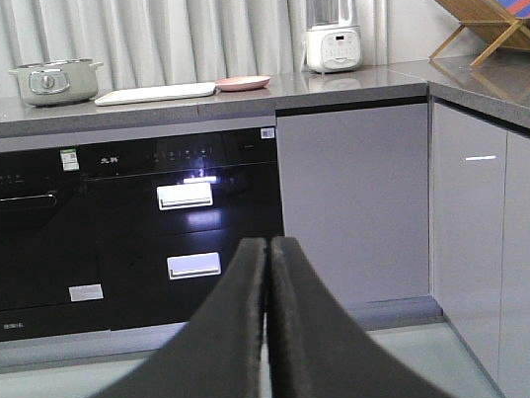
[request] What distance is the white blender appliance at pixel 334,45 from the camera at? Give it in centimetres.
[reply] 182.0 cm.
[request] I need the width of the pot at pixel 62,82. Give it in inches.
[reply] 5.5 in.
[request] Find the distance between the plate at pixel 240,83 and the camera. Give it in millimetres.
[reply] 1590 mm.
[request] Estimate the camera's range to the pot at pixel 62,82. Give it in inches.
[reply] 62.1 in.
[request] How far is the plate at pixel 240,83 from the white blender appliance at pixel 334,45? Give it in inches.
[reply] 17.4 in.
